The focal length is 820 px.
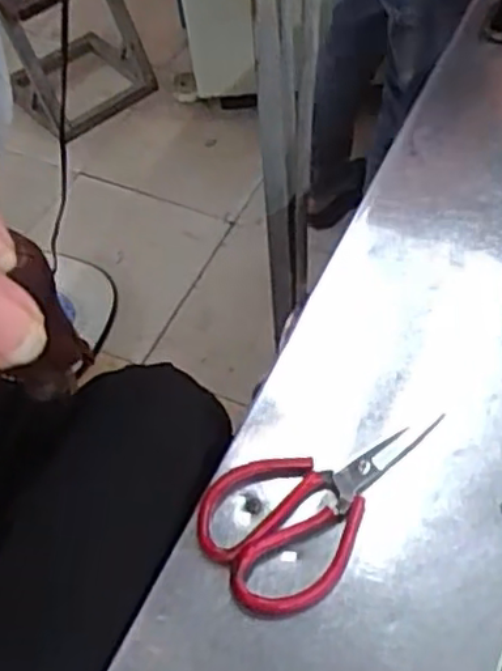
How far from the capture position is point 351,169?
1.774 metres

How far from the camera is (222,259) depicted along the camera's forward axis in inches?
67.69

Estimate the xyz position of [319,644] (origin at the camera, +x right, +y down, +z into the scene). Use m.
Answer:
(0.045, 0.201, 0.539)

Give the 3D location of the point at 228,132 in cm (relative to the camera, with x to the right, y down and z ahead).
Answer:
(-5.1, -46.2, 187.0)

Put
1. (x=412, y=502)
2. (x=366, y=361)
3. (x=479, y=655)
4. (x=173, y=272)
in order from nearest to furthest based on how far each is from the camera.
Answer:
(x=479, y=655) → (x=412, y=502) → (x=366, y=361) → (x=173, y=272)

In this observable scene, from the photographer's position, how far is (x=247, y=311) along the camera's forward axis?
1639 millimetres

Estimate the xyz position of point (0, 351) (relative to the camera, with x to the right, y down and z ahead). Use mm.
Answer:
(-42, 3, 140)

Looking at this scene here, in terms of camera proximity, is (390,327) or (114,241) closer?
(390,327)

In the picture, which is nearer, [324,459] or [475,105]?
[324,459]

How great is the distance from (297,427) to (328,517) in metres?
0.076

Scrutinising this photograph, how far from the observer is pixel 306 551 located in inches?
22.73

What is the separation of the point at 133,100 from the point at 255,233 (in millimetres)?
516

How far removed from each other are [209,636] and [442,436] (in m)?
0.222

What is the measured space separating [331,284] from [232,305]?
3.132 feet

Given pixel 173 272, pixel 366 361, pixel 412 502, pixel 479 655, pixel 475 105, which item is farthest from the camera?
pixel 173 272

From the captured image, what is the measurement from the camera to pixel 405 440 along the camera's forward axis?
2.026 ft

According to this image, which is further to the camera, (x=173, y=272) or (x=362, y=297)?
(x=173, y=272)

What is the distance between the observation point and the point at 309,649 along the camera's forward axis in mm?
538

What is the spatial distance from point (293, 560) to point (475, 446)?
0.524ft

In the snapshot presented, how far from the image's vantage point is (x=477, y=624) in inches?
20.92

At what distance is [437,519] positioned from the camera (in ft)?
1.899

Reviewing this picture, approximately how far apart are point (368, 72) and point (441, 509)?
4.070 ft

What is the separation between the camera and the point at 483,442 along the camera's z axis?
61.0 centimetres
